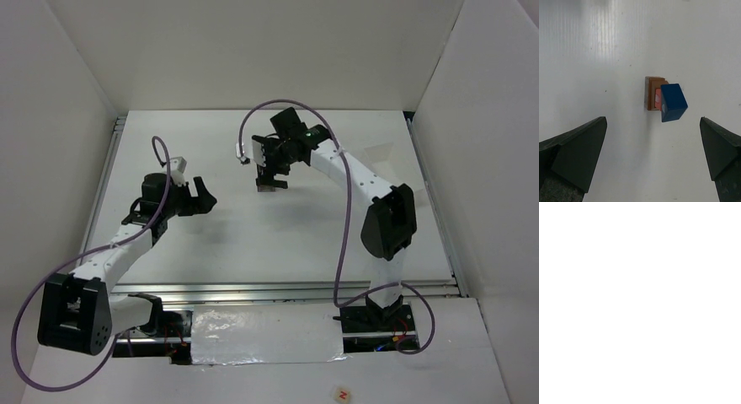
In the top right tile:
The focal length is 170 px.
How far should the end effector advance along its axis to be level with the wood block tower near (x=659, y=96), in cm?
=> 8.3
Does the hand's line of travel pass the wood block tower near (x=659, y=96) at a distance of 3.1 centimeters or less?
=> no
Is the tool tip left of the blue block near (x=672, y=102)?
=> yes
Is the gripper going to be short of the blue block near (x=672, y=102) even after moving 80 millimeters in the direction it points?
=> no
